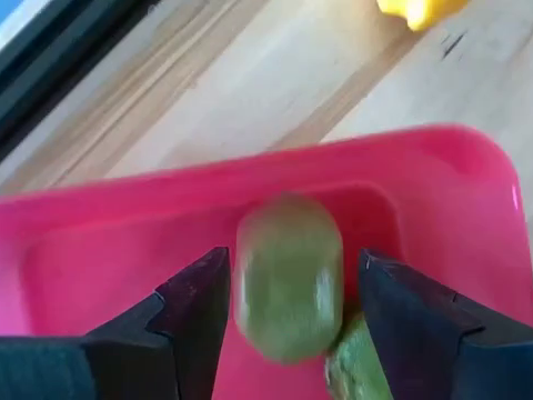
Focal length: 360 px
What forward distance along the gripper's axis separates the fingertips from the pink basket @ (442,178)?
Along where the gripper points, the separation between its tips and the pink basket @ (442,178) is 49 millimeters.
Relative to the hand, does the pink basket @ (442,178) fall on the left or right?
Compared with the jaws, the pink basket @ (442,178) is off to the right.
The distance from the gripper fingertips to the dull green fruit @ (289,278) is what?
The distance separating the dull green fruit @ (289,278) from the fingertips is 7 millimeters.
